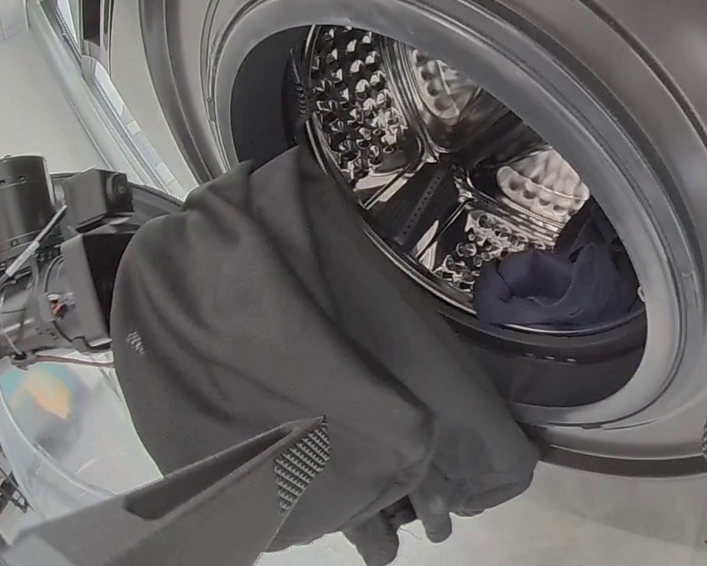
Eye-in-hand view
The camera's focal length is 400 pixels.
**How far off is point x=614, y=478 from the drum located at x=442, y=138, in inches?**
18.4 inches

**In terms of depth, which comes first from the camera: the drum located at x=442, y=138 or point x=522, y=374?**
Point x=522, y=374

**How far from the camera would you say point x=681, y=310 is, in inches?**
4.5 inches

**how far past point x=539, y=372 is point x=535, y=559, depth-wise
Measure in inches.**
6.0 inches

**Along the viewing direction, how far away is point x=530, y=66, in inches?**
3.7 inches

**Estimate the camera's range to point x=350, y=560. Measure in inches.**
25.7 inches

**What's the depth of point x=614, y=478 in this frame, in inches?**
10.4 inches

